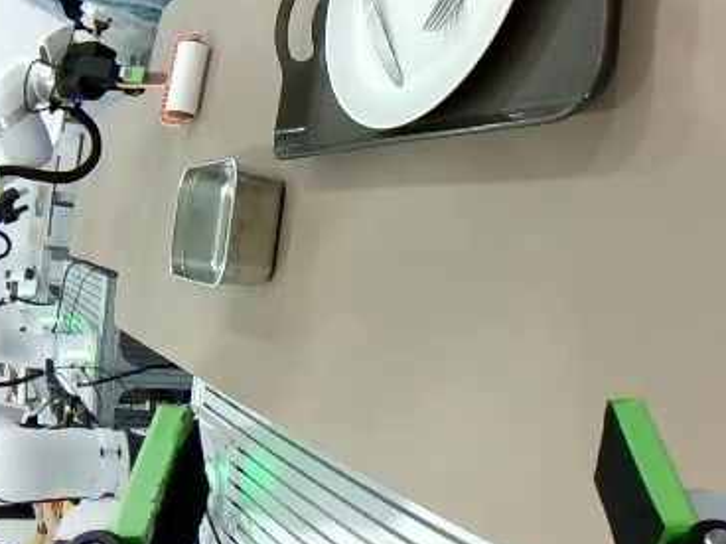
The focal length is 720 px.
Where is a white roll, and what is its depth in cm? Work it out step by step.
Position in the image: (184, 89)
Edges: (179, 117), (193, 41)
Size in pixels = sqrt((193 - 179)^2 + (117 - 41)^2) = 77 px
Physical size ≈ 10.8 cm
Distance from the camera = focal length * physical size / size in pixels = 720 * 10.8 / 77 = 101.0 cm
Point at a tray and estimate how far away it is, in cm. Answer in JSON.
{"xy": [547, 62], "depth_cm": 41.7}
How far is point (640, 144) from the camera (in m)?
0.36
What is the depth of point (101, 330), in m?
2.17
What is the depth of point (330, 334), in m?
0.58
